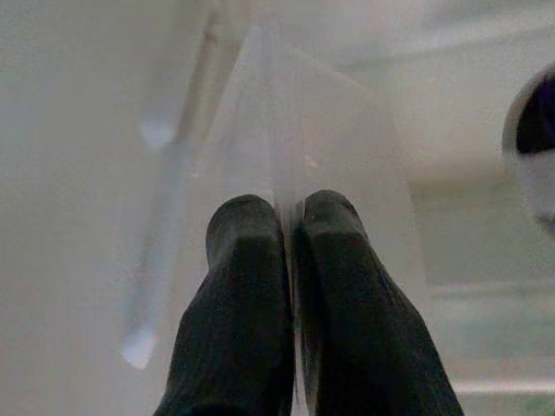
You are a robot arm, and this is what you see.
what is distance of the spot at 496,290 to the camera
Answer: 36.1 centimeters.
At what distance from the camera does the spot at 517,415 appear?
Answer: 32.9 centimeters.
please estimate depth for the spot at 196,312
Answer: 6.3 centimeters.
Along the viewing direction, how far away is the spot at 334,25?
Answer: 28.7 centimeters.
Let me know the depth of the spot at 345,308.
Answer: 6.3 centimeters.
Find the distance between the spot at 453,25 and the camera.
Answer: 28.5 centimeters.
